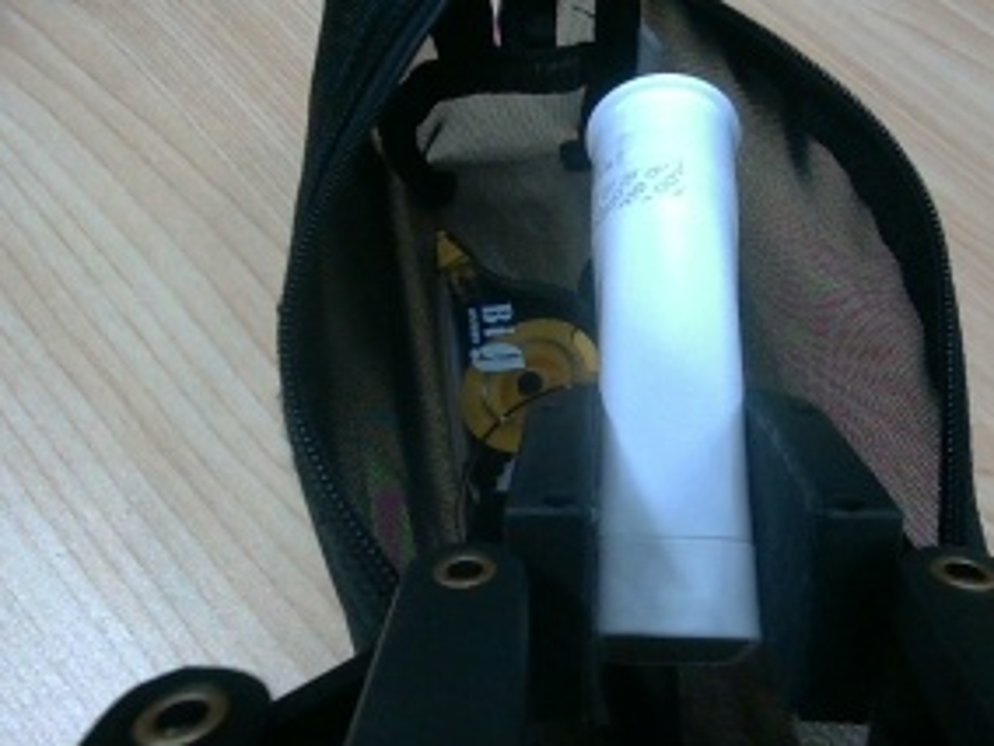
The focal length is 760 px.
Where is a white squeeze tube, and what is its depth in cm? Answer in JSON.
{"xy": [680, 604], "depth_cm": 9.0}
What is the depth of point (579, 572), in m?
0.077
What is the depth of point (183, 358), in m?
0.173
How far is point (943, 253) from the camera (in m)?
0.102
